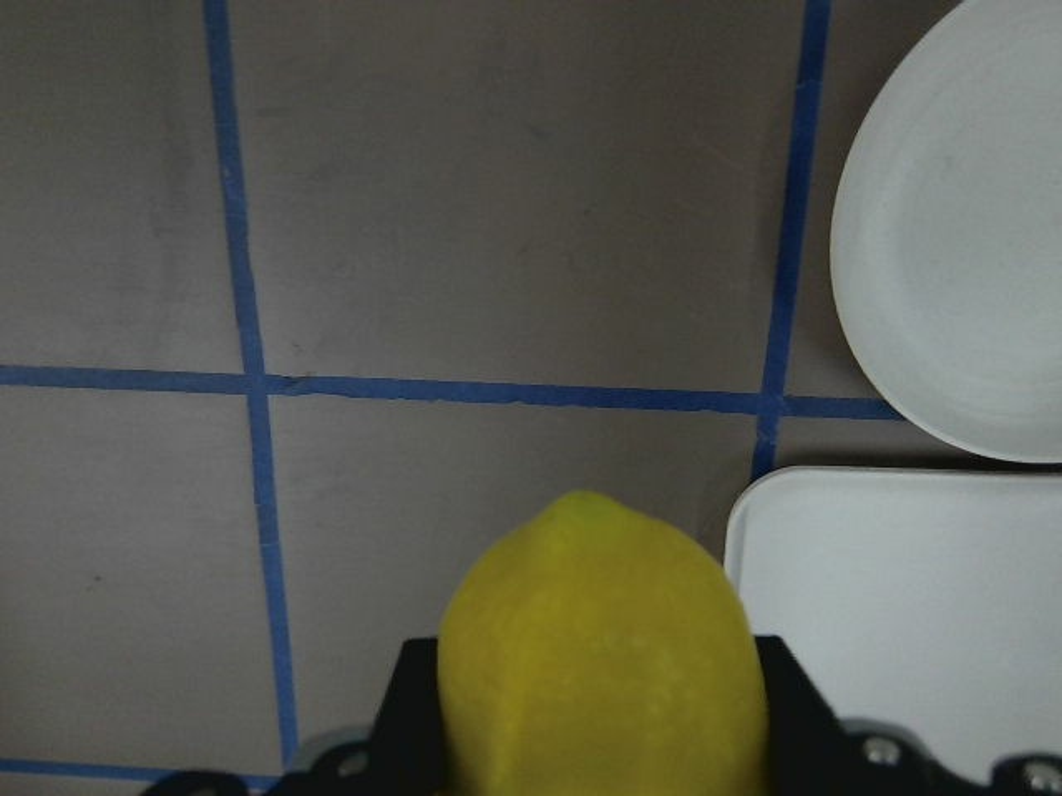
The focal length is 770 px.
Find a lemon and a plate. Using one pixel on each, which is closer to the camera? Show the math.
Lemon: at (599, 664), depth ~ 12.3 cm
Plate: at (946, 236), depth ~ 31.8 cm
Comparison: 12.3 < 31.8
Answer: lemon
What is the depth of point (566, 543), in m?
0.137
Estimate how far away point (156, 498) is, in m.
0.378
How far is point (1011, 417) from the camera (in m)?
0.334
